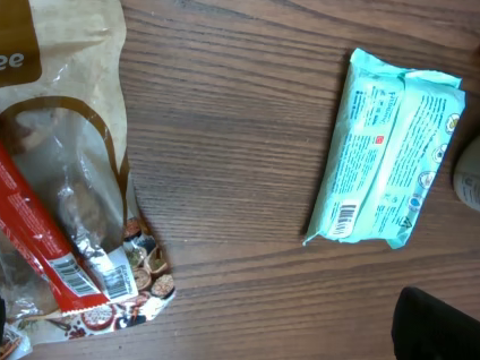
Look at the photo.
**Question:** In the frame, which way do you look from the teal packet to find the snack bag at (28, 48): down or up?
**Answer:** up

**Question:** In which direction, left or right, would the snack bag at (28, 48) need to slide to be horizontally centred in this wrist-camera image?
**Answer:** right

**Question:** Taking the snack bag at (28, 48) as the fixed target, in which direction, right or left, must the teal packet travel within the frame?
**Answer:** left

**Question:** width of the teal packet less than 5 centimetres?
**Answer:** no

